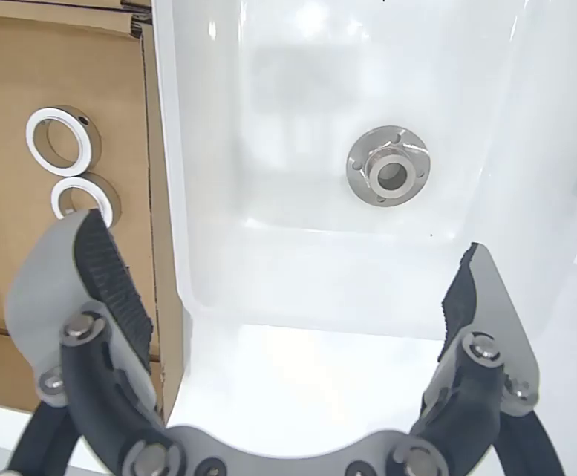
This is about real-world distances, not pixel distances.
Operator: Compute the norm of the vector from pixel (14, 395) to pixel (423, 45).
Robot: about 43.6 cm
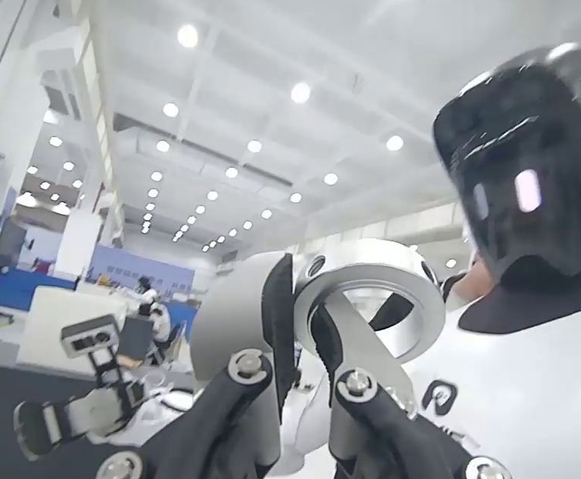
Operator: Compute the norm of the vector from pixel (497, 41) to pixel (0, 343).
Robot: about 651.8 cm
